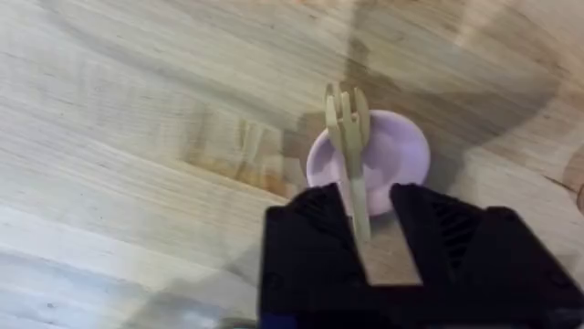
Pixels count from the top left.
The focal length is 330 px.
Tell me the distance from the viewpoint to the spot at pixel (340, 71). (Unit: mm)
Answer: The spot at pixel (340, 71) sits about 195 mm away.
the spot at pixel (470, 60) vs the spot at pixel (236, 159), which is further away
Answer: The spot at pixel (236, 159), I'd say.
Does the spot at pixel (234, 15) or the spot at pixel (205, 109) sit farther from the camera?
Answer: The spot at pixel (205, 109).
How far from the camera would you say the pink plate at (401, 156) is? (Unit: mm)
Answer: Around 217 mm.
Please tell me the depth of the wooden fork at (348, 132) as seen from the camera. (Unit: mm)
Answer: Its depth is about 198 mm.
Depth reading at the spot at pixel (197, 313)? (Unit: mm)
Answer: Approximately 310 mm.
